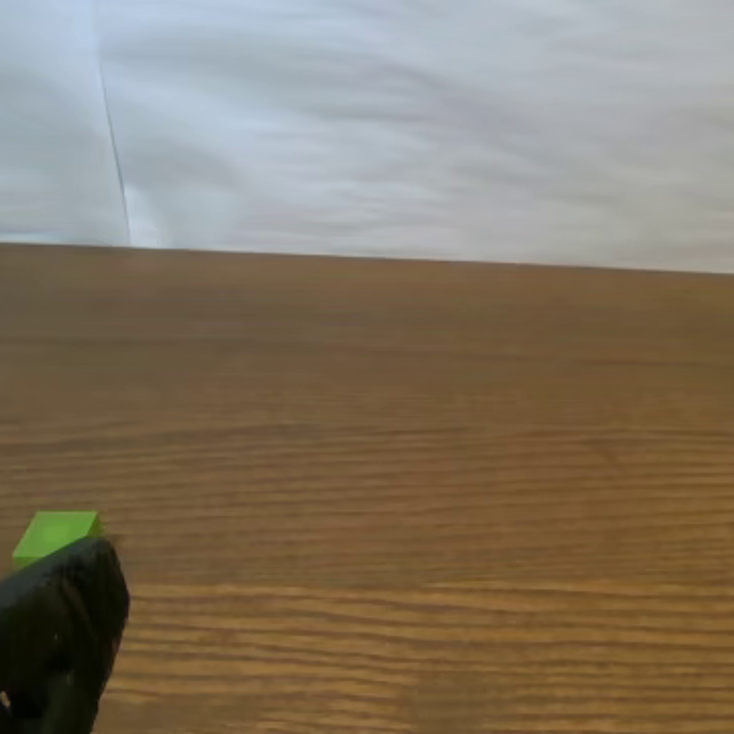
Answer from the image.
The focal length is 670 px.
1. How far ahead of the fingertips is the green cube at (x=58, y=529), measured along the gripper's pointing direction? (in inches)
4.9 inches from the fingertips.
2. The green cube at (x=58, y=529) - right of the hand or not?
no
